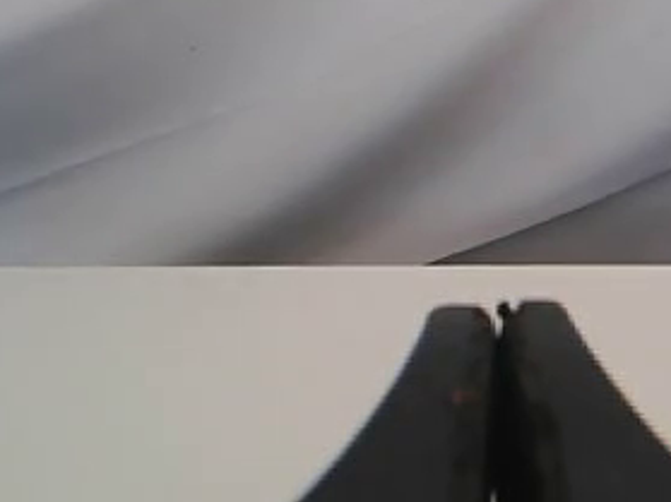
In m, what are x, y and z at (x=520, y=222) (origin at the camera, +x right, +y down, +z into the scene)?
(0.152, -0.023, 0.972)

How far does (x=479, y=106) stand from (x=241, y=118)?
189 millimetres

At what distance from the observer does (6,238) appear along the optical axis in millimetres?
1013

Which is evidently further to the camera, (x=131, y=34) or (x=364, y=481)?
(x=131, y=34)

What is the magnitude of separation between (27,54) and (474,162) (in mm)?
357

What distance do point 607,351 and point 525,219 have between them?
1.214ft

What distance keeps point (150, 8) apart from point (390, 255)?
277 millimetres

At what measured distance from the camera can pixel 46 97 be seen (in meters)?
0.956

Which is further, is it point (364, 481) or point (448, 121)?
point (448, 121)

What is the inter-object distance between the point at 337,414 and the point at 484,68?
419 mm

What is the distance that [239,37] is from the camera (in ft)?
3.026

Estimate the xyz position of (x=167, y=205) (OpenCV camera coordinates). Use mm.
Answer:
(-135, -38, 988)

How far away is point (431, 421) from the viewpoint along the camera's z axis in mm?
93

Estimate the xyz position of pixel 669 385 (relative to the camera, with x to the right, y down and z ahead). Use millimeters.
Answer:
(163, 66, 576)

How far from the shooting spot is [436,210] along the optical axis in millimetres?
972

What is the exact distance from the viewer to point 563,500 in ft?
0.264

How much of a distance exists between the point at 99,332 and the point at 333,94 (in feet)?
1.082

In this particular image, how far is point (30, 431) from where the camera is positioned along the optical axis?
58.9 cm

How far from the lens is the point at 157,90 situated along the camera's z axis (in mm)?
948

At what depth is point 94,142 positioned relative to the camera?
3.187 ft
